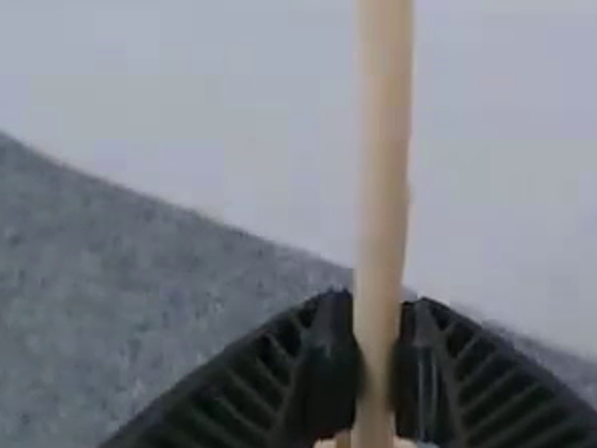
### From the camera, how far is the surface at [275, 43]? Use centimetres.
39.2 centimeters.

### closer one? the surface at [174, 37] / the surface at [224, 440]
The surface at [224, 440].

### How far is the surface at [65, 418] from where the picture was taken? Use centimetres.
38.2 centimeters.

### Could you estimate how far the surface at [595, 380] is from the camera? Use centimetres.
41.6 centimeters.

